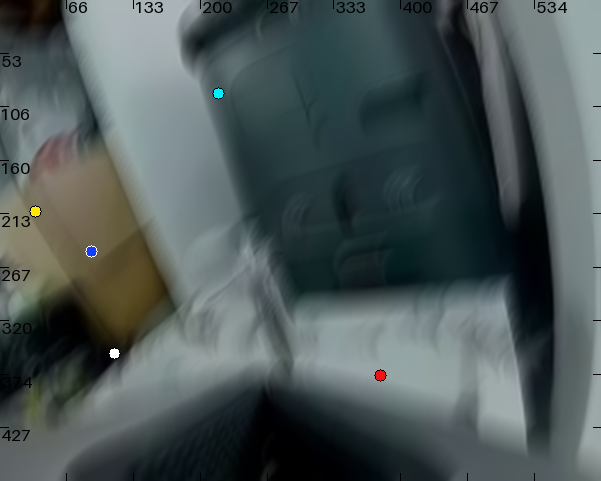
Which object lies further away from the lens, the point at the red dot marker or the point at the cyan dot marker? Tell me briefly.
The point at the cyan dot marker.
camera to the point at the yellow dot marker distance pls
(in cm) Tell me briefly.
62.4 cm, roughly.
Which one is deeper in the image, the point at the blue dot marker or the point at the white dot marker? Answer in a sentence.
The point at the white dot marker is deeper.
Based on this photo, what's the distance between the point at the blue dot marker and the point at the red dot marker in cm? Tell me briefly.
About 68.9 cm apart.
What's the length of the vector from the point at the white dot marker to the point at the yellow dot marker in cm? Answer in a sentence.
I'd say 45.1 cm.
